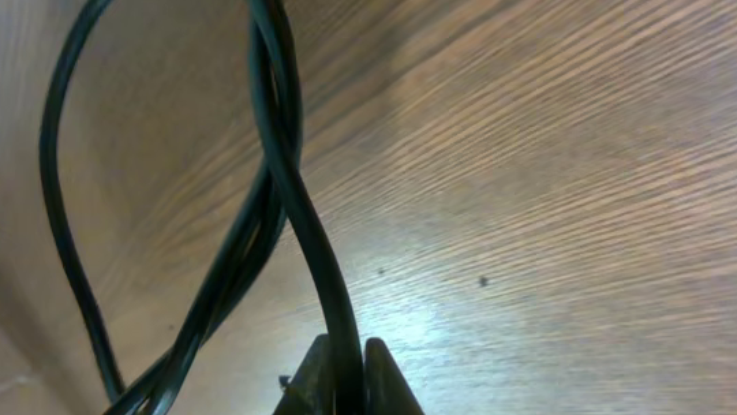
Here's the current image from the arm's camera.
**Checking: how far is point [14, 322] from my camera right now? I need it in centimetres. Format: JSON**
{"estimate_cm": 70.7}

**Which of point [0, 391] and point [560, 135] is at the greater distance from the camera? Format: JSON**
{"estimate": "point [0, 391]"}

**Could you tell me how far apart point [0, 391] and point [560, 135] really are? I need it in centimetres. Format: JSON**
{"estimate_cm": 101.4}

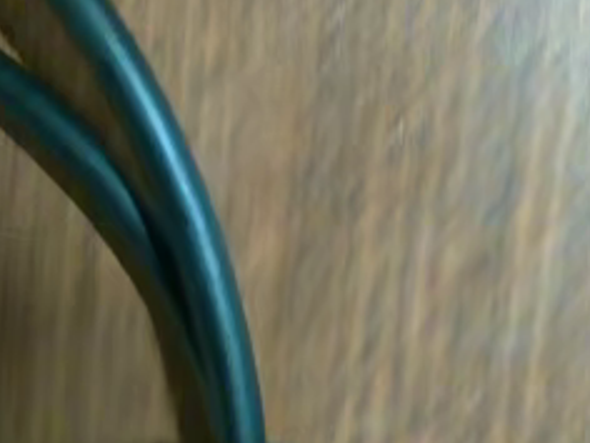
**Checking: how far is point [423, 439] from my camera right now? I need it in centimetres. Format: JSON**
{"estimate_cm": 9.9}

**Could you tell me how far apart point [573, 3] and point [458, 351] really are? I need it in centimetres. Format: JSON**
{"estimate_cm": 4.2}

